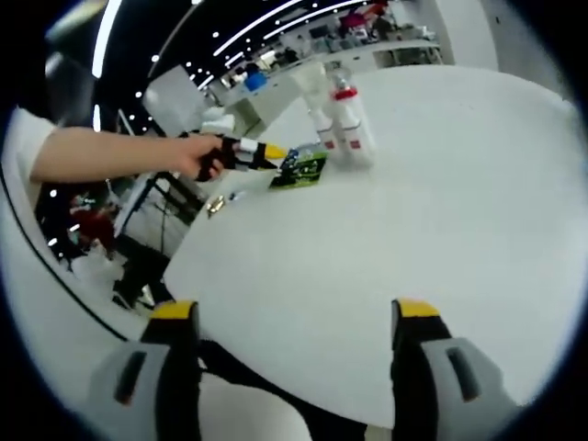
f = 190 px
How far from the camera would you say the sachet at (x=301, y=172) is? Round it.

37 cm

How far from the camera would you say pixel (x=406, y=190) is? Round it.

24 cm

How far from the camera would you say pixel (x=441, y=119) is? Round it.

28 cm

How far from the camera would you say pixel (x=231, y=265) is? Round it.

31 cm

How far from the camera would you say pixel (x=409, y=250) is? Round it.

19 cm

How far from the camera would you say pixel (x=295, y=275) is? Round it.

24 cm

